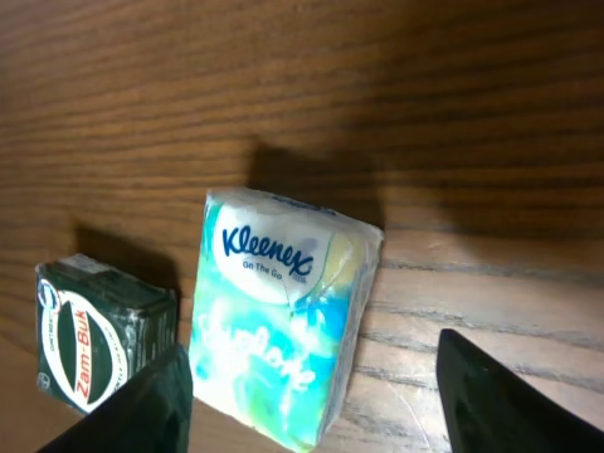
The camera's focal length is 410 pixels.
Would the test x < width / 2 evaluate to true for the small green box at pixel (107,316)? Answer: yes
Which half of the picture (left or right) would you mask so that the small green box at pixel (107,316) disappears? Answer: left
